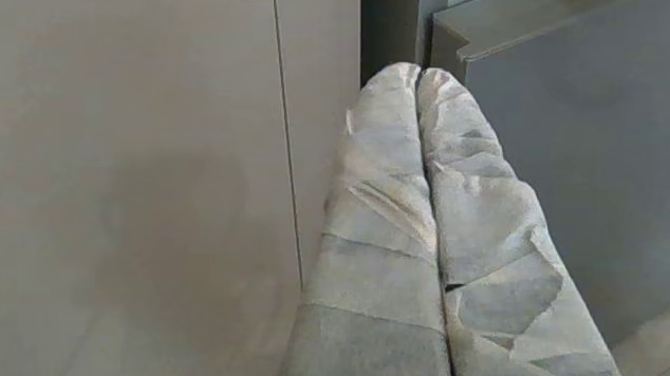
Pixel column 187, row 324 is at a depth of 60.9 cm.
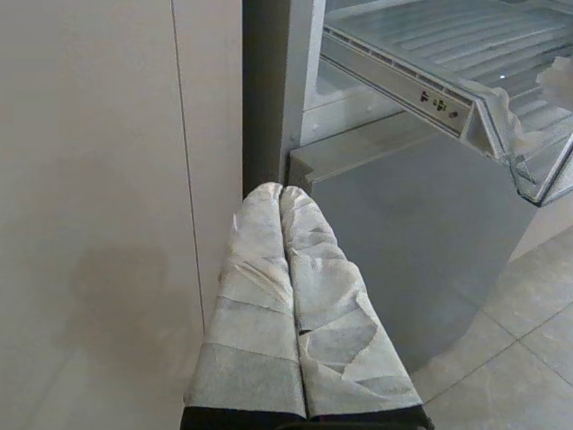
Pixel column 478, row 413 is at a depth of 110.0 cm.
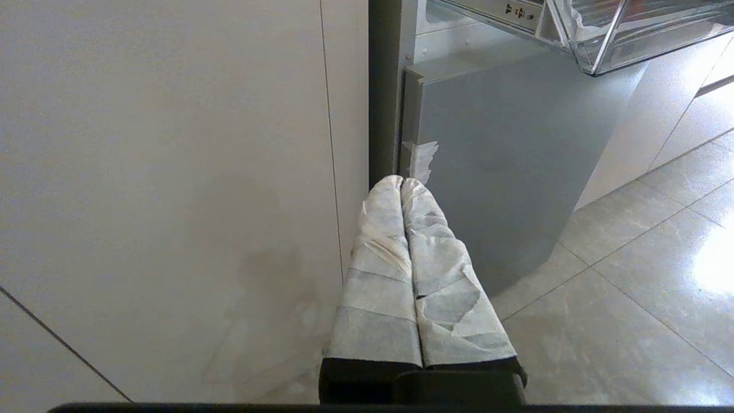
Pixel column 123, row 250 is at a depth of 46.9 cm.
